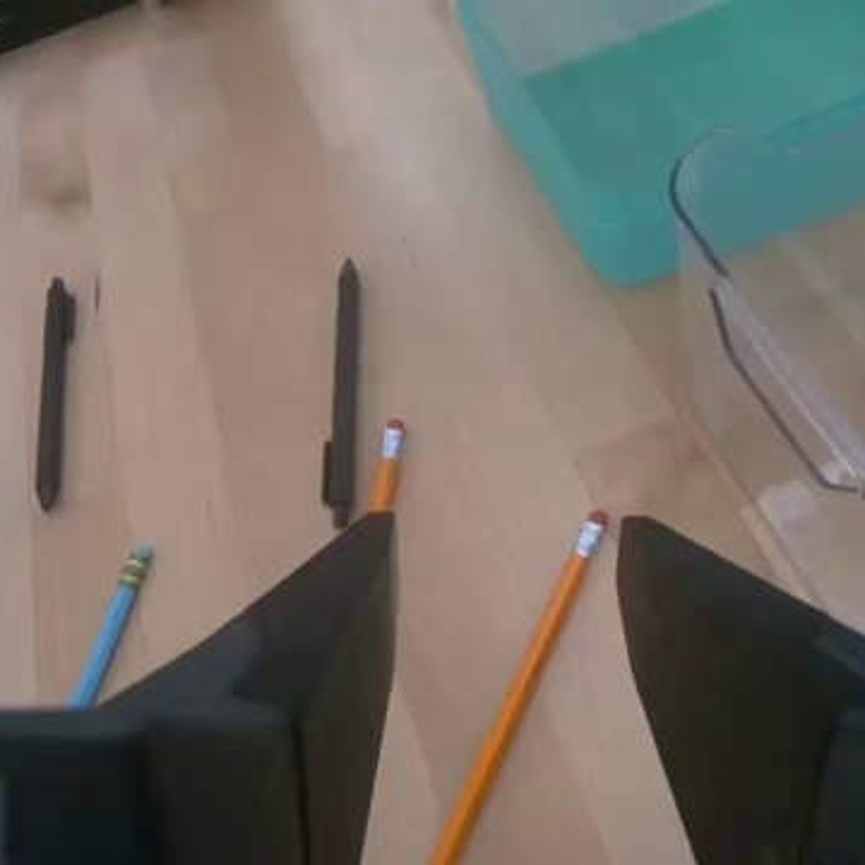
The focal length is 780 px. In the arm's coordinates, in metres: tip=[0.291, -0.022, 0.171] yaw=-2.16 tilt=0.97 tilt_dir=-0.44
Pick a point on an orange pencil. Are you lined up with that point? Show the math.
Orange pencil: at (496, 748)
Going straight down, the gripper lands at: (588, 788)
Offset right in the picture ≈ -0.030 m
Offset up in the picture ≈ 0.012 m
Picture right, in the arm's axes = (cos(yaw), sin(yaw)) = (cos(-2.16), sin(-2.16)) = (-0.556, -0.831)
Picture up, in the arm's axes = (-sin(yaw), cos(yaw)) = (0.831, -0.556)
Move = offset right * picture right + offset up * picture up = -0.030 * (-0.556, -0.831) + 0.012 * (0.831, -0.556) = (0.027, 0.018) m
Target = tip + move = (0.291, -0.022) + (0.027, 0.018) = (0.318, -0.004) m
Distance to move = sqrt(0.027^2 + 0.018^2) = 0.032 m
Lined up (within 0.02 m)? 0.032 >= 0.02, so no
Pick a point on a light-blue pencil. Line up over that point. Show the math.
Light-blue pencil: at (138, 565)
Going straight down, the gripper lands at: (588, 788)
Offset right in the picture ≈ -0.177 m
Offset up in the picture ≈ 0.090 m
Picture right, in the arm's axes = (cos(yaw), sin(yaw)) = (cos(-2.16), sin(-2.16)) = (-0.556, -0.831)
Picture up, in the arm's axes = (-sin(yaw), cos(yaw)) = (0.831, -0.556)
Move = offset right * picture right + offset up * picture up = -0.177 * (-0.556, -0.831) + 0.090 * (0.831, -0.556) = (0.173, 0.097) m
Target = tip + move = (0.291, -0.022) + (0.173, 0.097) = (0.464, 0.075) m
Distance to move = sqrt(0.173^2 + 0.097^2) = 0.198 m
Lined up before the move (within 0.02 m)? 0.198 >= 0.02, so no
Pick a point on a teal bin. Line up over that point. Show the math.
Teal bin: at (618, 75)
Going straight down, the gripper lands at: (588, 788)
Offset right in the picture ≈ 0.054 m
Offset up in the picture ≈ 0.358 m
Picture right, in the arm's axes = (cos(yaw), sin(yaw)) = (cos(-2.16), sin(-2.16)) = (-0.556, -0.831)
Picture up, in the arm's axes = (-sin(yaw), cos(yaw)) = (0.831, -0.556)
Move = offset right * picture right + offset up * picture up = 0.054 * (-0.556, -0.831) + 0.358 * (0.831, -0.556) = (0.267, -0.244) m
Target = tip + move = (0.291, -0.022) + (0.267, -0.244) = (0.558, -0.266) m
Distance to move = sqrt(0.267^2 + (-0.244)^2) = 0.362 m
Lined up before the move (within 0.02 m)? 0.362 >= 0.02, so no
